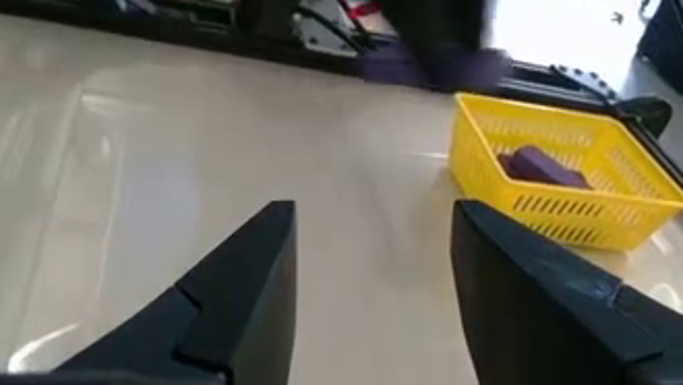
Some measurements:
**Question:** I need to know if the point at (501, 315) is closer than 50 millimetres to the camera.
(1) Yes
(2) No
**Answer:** (2)

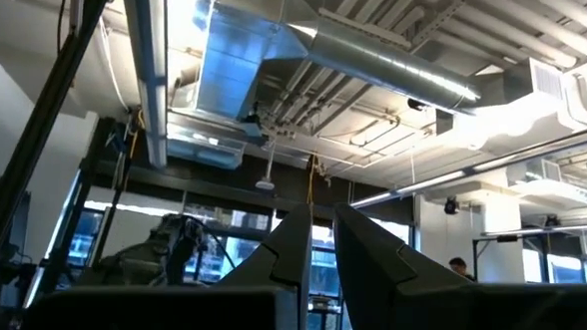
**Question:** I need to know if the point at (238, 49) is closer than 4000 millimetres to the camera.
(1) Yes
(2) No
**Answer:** (1)

